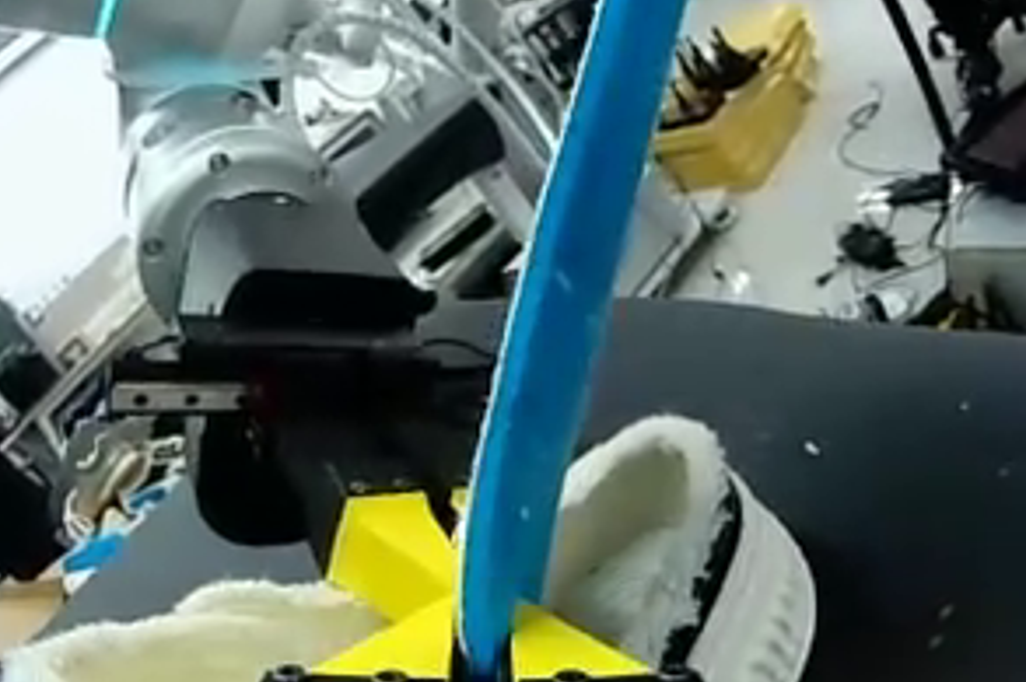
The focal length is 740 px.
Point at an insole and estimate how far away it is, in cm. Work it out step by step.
Location: (593, 180)
Edge pixels: (537, 207), (629, 230)
Apparent size = sqrt((629 - 537)^2 + (230 - 207)^2) = 95 px
Real size ≈ 1.1 cm
Distance from the camera = focal length * real size / apparent size = 740 * 1.1 / 95 = 8.6 cm
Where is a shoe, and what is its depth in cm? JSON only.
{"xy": [709, 564], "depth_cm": 14.8}
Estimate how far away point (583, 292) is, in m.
0.084
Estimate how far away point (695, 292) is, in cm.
185.9
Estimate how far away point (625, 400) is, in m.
0.288
